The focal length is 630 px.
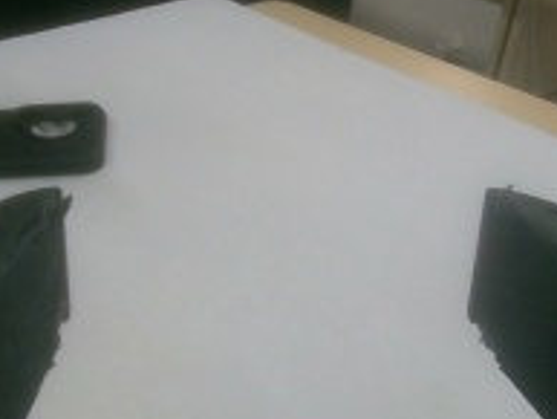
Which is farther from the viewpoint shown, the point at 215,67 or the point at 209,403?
the point at 215,67

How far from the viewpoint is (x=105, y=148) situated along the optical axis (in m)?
0.394

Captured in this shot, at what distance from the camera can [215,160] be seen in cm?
40.7

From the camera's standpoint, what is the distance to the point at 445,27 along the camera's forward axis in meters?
2.366

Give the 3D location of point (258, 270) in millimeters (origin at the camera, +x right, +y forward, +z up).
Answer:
(-11, 322, -31)

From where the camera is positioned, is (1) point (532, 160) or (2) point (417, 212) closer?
(2) point (417, 212)

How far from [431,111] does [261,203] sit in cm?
18.3

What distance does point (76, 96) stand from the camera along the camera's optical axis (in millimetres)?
465

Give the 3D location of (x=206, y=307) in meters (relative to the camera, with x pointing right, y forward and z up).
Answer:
(-0.035, 0.297, -0.046)

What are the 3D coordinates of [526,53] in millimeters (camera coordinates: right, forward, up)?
(675, 1778, 430)

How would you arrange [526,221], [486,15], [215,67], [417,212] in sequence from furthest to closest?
[486,15]
[215,67]
[417,212]
[526,221]

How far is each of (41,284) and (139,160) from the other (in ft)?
1.063

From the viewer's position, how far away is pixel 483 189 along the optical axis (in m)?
0.401

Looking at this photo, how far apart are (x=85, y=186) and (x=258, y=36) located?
0.281 m

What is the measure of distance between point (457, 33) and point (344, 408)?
2.284 m

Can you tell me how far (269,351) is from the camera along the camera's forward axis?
0.278 meters

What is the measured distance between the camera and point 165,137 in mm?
425

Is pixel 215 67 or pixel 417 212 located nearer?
pixel 417 212

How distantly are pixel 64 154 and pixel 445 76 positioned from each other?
357mm

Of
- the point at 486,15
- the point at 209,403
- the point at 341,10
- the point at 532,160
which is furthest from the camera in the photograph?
the point at 486,15

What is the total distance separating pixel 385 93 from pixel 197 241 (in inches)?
9.28

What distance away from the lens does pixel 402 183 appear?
15.72 inches

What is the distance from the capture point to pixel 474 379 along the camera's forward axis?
0.903 ft
